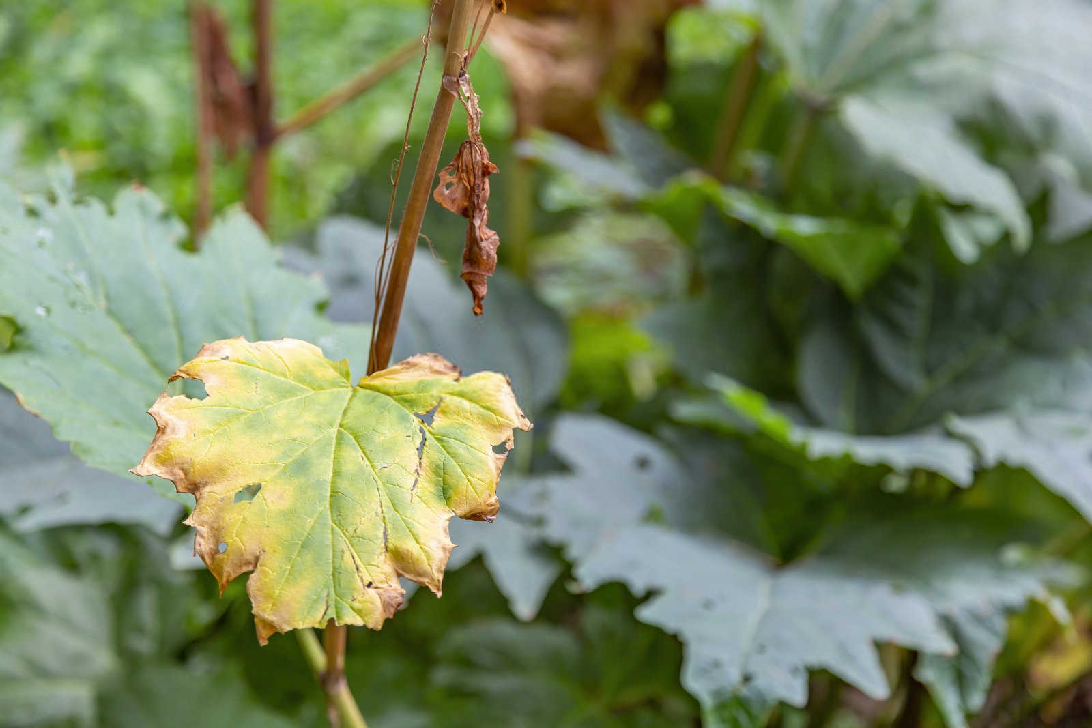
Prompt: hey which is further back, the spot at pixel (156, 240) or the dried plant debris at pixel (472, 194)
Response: The spot at pixel (156, 240).

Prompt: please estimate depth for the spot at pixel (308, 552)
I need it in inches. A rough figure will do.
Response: 21 in.

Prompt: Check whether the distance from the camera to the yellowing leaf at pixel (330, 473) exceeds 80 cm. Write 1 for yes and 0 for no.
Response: 0

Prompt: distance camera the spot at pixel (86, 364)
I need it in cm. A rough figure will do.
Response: 64 cm.

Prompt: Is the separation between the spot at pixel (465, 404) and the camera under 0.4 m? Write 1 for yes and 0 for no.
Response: 0

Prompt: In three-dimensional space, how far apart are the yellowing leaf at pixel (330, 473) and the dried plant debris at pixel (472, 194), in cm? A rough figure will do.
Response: 12 cm.

